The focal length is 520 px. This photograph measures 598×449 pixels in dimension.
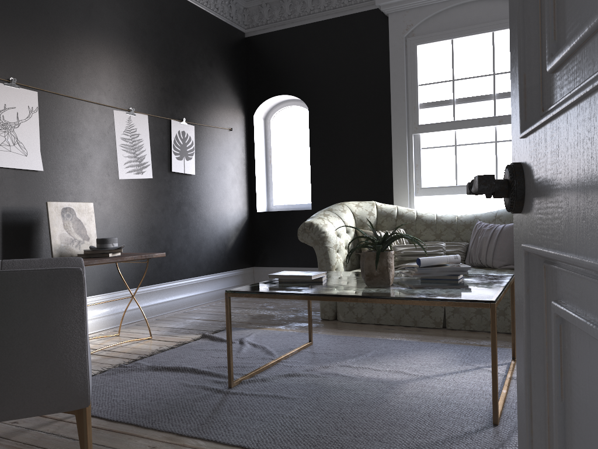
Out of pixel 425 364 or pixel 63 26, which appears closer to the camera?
pixel 425 364

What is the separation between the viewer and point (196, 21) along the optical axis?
6.12 m

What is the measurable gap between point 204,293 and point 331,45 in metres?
3.45

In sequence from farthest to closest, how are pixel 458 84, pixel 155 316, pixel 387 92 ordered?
pixel 387 92 → pixel 458 84 → pixel 155 316

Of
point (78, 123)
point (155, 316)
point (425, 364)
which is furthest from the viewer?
point (155, 316)

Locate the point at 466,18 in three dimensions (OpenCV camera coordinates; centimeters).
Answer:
(184, -238, 569)

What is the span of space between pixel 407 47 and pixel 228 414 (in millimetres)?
4847

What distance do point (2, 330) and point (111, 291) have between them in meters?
3.11

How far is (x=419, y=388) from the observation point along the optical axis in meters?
2.84

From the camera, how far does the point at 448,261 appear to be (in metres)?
3.12

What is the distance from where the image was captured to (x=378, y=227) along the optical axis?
18.1 ft

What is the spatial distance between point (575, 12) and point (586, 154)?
0.20 meters

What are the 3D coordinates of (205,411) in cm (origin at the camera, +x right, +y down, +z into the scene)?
(-47, 89, 260)

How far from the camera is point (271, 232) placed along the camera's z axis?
7002 mm

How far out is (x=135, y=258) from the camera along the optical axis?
13.3 ft

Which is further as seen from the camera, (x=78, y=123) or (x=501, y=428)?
(x=78, y=123)

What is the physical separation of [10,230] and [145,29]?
8.45ft

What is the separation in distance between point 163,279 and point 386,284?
329cm

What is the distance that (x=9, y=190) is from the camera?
400cm

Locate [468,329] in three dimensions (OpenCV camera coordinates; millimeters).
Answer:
(1388, 773, 4235)

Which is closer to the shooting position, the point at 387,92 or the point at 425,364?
the point at 425,364

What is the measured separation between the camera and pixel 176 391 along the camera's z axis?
293 centimetres

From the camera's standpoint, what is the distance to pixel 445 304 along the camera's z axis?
2393 mm
